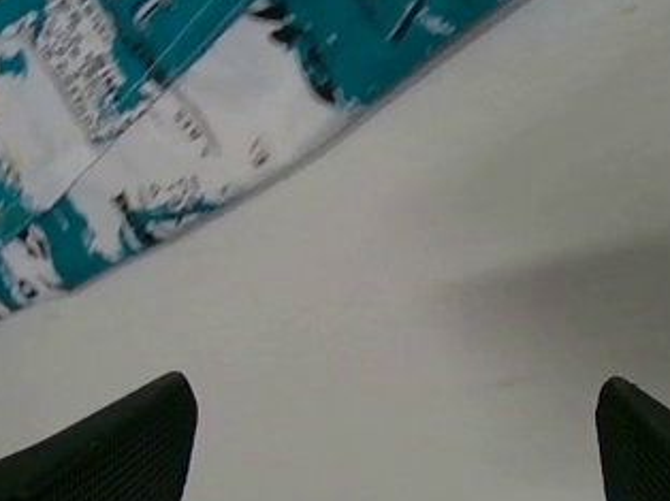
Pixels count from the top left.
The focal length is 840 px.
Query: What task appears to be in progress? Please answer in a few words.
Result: Possibly handling or folding fabric
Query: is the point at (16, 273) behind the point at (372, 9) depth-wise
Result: Yes.
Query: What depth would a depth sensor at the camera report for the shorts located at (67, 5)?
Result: 23.4 cm.
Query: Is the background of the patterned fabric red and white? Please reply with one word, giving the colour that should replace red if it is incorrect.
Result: Turquoise
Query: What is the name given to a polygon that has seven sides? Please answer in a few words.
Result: A heptagon
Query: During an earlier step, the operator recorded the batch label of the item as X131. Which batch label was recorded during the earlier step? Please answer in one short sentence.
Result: The recorded batch label was X131.
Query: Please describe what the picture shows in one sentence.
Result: A piece of teal and white printed fabric with dark markings lies on a plain pale surface, with two black gripper fingers visible at the lower corners.
